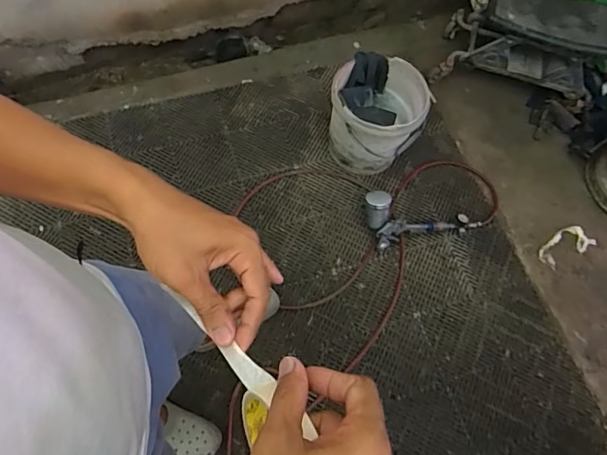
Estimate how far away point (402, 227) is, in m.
1.40
